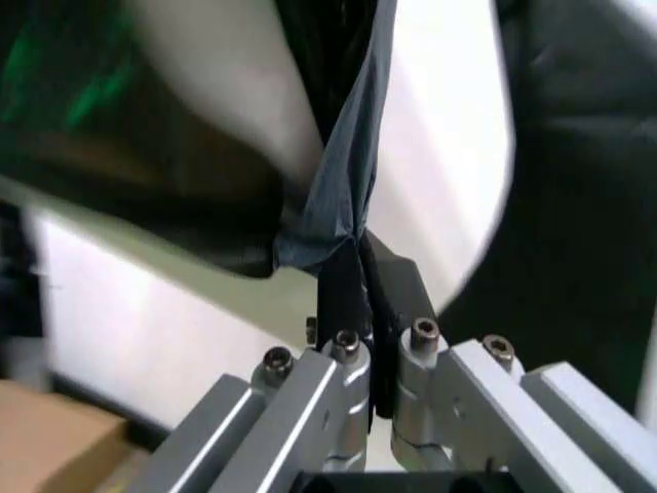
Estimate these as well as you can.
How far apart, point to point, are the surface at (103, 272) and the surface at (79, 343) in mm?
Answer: 138 millimetres
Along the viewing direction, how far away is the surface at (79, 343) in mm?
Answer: 616 millimetres
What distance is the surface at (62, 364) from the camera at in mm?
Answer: 643 millimetres
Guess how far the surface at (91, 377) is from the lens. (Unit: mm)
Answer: 613 millimetres
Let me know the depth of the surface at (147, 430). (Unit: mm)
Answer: 577 millimetres
